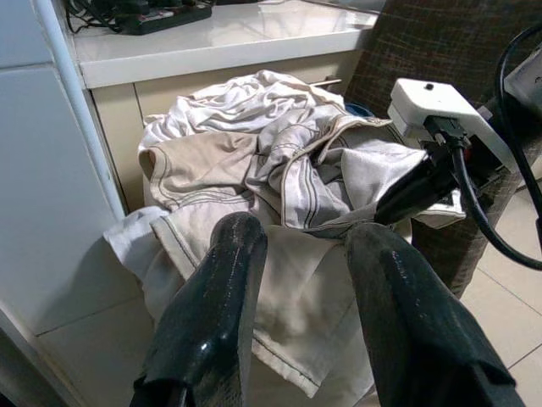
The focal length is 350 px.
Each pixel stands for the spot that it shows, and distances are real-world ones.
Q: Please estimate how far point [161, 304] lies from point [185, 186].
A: 13.0 cm
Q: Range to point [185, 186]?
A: 37.1 cm
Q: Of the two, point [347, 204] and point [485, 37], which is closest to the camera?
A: point [347, 204]
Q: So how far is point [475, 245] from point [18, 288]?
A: 56.9 cm
